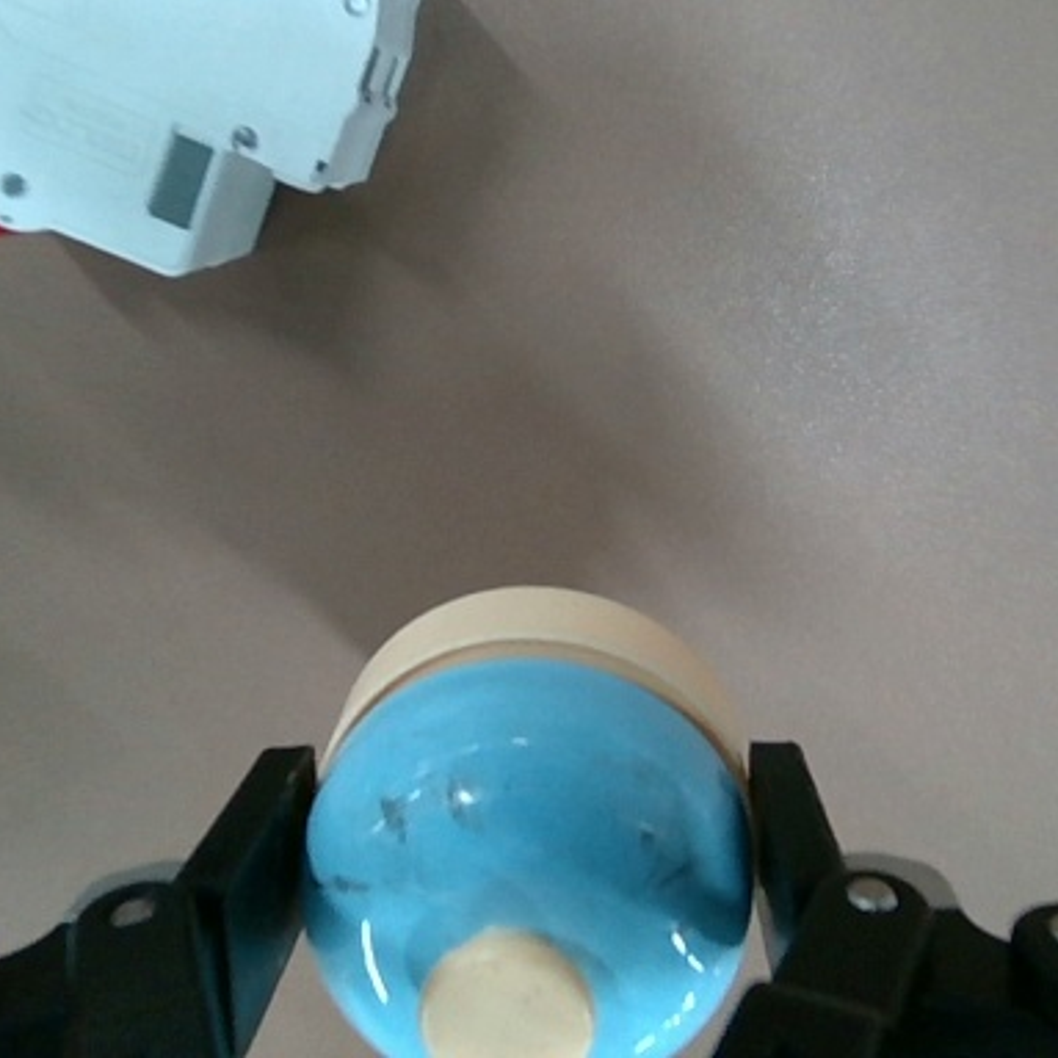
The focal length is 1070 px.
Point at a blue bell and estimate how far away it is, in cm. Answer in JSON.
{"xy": [531, 835], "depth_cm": 12.1}
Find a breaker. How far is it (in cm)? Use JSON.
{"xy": [139, 42], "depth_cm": 16.9}
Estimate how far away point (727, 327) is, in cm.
21.4
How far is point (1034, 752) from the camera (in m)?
0.23
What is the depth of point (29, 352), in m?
0.21
